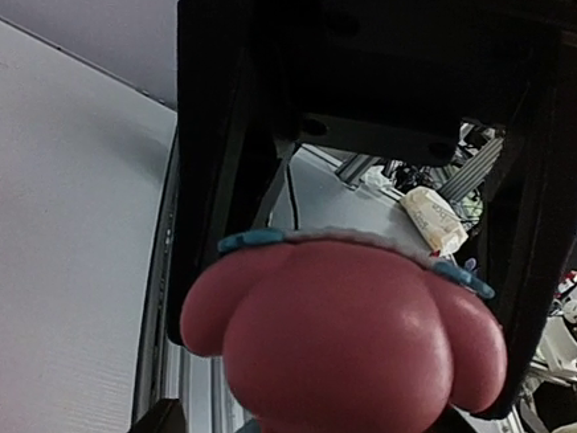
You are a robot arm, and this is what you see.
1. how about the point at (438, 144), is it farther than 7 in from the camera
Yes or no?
No.
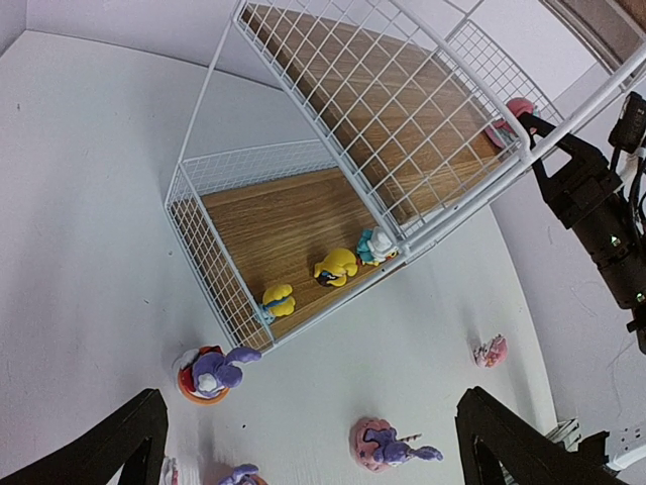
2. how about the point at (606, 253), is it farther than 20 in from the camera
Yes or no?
No.
